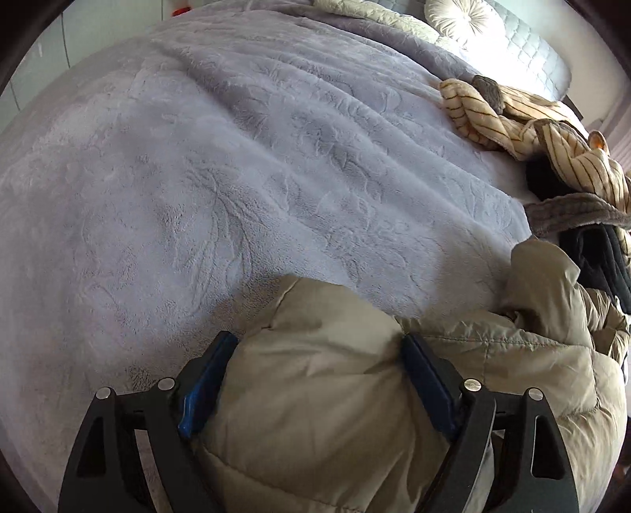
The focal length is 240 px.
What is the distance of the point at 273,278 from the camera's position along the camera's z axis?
11.7 centimetres

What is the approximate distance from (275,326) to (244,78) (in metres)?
0.24

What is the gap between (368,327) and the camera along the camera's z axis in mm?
104

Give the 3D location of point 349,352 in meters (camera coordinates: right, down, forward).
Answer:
(0.013, 0.035, 0.096)

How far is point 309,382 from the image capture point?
84 mm

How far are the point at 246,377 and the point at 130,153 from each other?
178mm

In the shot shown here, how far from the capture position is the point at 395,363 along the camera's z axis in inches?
4.00

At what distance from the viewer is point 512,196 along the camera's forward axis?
0.686ft

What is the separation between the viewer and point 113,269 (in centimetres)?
9.8

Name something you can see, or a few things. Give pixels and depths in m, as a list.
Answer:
- lilac fleece bedspread (236, 177): 0.136 m
- beige puffer jacket (355, 394): 0.085 m

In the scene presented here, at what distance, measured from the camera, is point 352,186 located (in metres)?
0.15

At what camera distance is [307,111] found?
17.5 cm

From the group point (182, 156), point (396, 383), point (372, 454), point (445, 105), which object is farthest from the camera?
point (445, 105)

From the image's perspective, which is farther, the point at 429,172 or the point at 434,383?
the point at 429,172

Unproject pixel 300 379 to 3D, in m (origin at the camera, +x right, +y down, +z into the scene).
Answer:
(-0.007, 0.041, 0.084)

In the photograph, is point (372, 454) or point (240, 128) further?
point (240, 128)

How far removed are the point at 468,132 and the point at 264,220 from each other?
299 millimetres

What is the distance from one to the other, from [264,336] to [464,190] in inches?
7.70
